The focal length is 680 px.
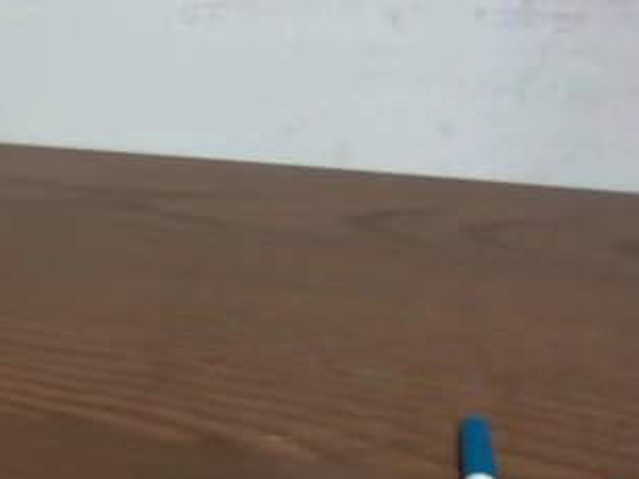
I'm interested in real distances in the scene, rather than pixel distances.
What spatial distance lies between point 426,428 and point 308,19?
0.373m

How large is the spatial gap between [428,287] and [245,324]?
13.0cm

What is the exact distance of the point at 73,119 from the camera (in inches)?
25.87

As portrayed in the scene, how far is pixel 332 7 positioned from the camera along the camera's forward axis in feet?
1.878

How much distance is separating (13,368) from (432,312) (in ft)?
0.845

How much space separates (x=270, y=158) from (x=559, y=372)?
0.349 metres

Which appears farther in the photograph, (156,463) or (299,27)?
(299,27)

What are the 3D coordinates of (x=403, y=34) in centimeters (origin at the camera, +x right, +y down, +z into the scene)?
(6.8, -16.9, 57.4)

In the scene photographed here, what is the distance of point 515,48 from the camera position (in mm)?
567

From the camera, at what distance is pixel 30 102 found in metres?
0.656

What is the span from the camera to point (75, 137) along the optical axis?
66.7 centimetres

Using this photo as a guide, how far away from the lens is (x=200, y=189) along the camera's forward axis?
1.938 feet

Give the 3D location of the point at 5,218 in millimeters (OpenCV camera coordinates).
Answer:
(-259, -17, 535)

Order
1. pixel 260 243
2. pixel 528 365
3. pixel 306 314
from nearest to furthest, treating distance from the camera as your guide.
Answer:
pixel 528 365, pixel 306 314, pixel 260 243

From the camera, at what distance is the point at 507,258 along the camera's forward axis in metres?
0.502

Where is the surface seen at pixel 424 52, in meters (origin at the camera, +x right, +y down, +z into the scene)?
(0.086, -0.155, 0.579)

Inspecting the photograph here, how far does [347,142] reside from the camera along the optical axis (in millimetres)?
626

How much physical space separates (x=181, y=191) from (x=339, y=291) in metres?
0.202

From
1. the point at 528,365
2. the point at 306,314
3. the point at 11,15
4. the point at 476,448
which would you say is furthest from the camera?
the point at 11,15

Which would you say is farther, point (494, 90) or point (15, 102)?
point (15, 102)

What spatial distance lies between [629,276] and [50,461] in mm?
393

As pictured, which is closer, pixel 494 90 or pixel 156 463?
pixel 156 463

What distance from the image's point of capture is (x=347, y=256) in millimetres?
498
